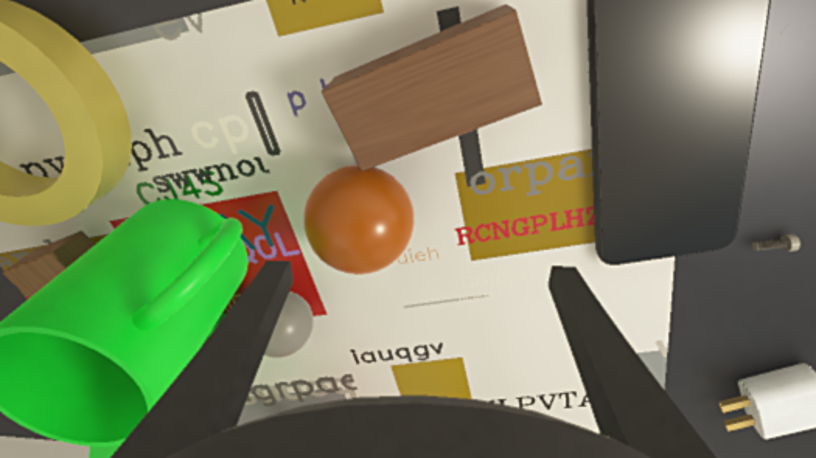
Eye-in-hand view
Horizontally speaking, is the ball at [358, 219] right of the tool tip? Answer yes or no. No
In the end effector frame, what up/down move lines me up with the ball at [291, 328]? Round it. Down by 11 centimetres
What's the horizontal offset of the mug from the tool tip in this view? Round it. Left by 12 centimetres
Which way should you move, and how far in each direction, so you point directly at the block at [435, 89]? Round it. Right by 1 centimetre; up by 3 centimetres
